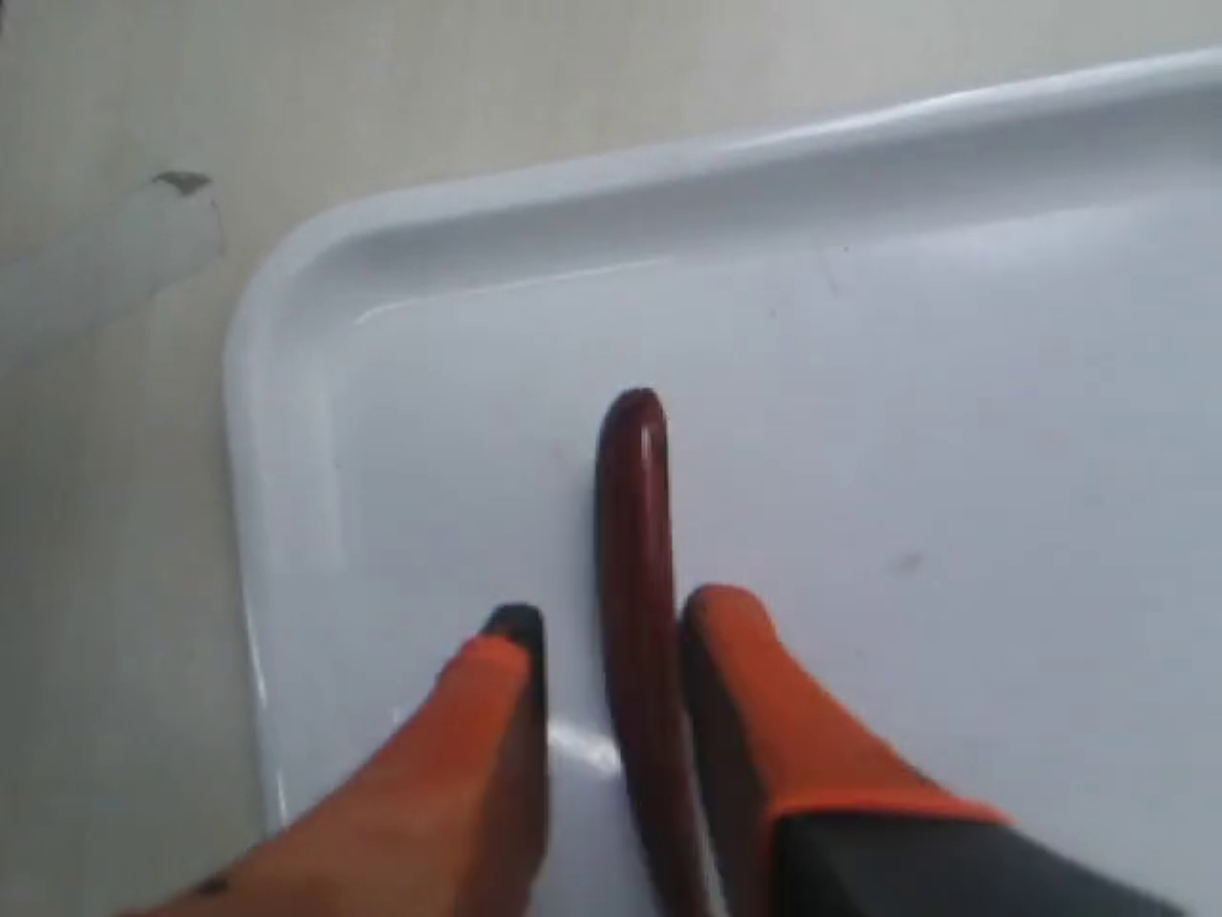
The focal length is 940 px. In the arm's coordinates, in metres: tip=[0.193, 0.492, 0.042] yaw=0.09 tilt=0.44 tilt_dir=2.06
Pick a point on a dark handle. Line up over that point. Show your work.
Dark handle: pixel (634, 514)
Where the gripper would land: (643, 648)
Offset right in the image ≈ -0.001 m
Offset up in the image ≈ 0.020 m
Image right, in the arm's axes = (cos(yaw), sin(yaw)) = (cos(0.09), sin(0.09)) = (0.996, 0.090)
Image up, in the arm's axes = (-sin(yaw), cos(yaw)) = (-0.090, 0.996)
Move = offset right · image right + offset up · image up = -0.001 · (0.996, 0.090) + 0.020 · (-0.090, 0.996) = (-0.003, 0.020) m
Goal = tip + move = (0.193, 0.492) + (-0.003, 0.020) = (0.190, 0.512) m
Distance to move = √((-0.003)² + 0.020²) = 0.02022 m
Already lined up (within 0.02 m)? 0.02022 ≥ 0.02, so no
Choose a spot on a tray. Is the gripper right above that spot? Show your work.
Tray: pixel (957, 381)
Where the gripper would land: (643, 648)
Offset right in the image ≈ 0.050 m
Offset up in the image ≈ 0.043 m
Image right, in the arm's axes = (cos(yaw), sin(yaw)) = (cos(0.09), sin(0.09)) = (0.996, 0.090)
Image up, in the arm's axes = (-sin(yaw), cos(yaw)) = (-0.090, 0.996)
Move = offset right · image right + offset up · image up = 0.050 · (0.996, 0.090) + 0.043 · (-0.090, 0.996) = (0.046, 0.047) m
Goal = tip + move = (0.193, 0.492) + (0.046, 0.047) = (0.239, 0.539) m
Distance to move = √(0.046² + 0.047²) = 0.066 m
Lined up (within 0.02 m)? 0.066 ≥ 0.02, so no
